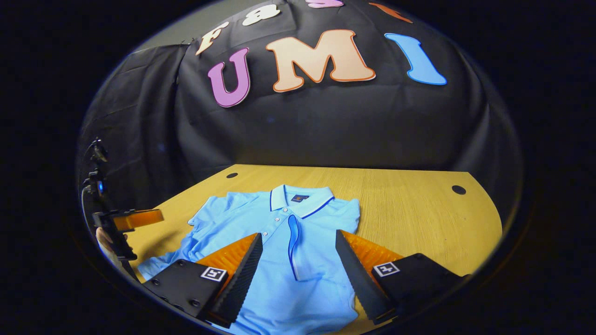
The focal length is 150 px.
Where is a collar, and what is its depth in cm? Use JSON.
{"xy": [319, 194], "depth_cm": 37.4}
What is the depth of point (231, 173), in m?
0.639
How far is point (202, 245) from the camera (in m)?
0.225
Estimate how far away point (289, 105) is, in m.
0.499
